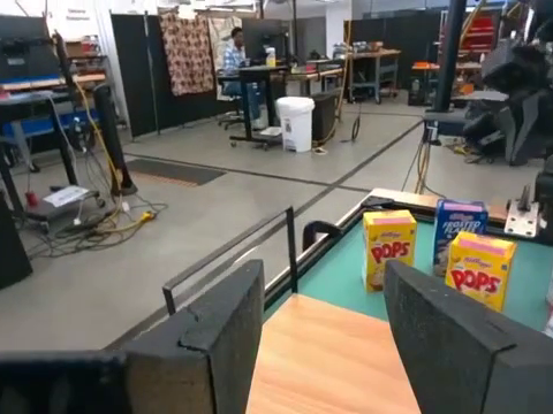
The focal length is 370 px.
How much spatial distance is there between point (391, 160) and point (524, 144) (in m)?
3.59

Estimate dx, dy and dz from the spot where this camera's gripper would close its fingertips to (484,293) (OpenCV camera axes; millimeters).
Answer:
(252, 91, 355)

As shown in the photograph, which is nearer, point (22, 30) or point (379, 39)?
point (22, 30)

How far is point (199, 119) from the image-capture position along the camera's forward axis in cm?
613.9

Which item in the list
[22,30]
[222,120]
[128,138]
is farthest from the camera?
[222,120]

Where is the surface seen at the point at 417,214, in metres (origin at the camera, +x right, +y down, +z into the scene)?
(0.309, 0.016, 0.803)

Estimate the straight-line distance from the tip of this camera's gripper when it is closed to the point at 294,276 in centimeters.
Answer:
41.5

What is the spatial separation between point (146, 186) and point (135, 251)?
1262 millimetres

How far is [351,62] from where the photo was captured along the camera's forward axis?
599.7 cm

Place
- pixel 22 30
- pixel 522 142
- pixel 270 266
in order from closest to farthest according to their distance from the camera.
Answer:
1. pixel 522 142
2. pixel 270 266
3. pixel 22 30

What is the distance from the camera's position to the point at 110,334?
180.7cm

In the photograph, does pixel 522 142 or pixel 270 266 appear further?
pixel 270 266

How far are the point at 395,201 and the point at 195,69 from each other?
5470 mm

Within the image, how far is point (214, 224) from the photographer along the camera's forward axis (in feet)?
9.20

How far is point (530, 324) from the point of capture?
0.48m

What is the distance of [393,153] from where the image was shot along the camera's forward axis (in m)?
4.03

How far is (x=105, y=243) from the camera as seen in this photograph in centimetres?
267.2

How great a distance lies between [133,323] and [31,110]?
2.06 metres

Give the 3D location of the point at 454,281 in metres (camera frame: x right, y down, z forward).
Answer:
(0.237, 0.099, 0.485)

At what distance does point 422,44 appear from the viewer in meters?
5.98

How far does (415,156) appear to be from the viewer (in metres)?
3.89

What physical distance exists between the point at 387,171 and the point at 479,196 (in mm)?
896

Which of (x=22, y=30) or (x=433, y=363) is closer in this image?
(x=433, y=363)

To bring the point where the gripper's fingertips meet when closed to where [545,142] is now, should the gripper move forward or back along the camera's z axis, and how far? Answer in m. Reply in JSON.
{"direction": "forward", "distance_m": 0.281}

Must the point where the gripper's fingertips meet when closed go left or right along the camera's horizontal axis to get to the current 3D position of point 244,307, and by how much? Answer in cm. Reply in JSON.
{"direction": "left", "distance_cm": 2.1}

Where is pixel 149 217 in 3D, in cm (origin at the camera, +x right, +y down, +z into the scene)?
(-100.5, 8.7, 299.3)

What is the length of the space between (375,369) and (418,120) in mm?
5494
